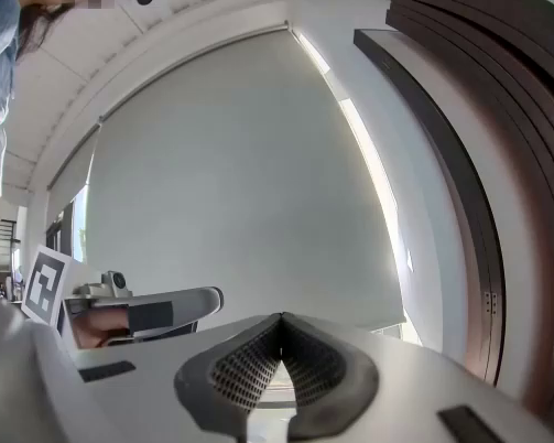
> Can you tell me which is farther away, the point at (x=393, y=118) or the point at (x=381, y=229)?
The point at (x=381, y=229)
> closest to cam between the point at (x=422, y=134) and the point at (x=357, y=324)?
The point at (x=422, y=134)
> i need the depth for the point at (x=341, y=93)
62.4 centimeters
> What's the distance between the point at (x=393, y=118) and the point at (x=381, y=229)?
38.9 centimeters
> The point at (x=382, y=255) is further than the point at (x=208, y=301) by how much?
43.3 centimeters
> what is distance between the point at (x=382, y=255) and the point at (x=208, y=301)
63.4 centimeters
> How far from the point at (x=357, y=324) is the point at (x=422, y=134)?
67.5 centimeters
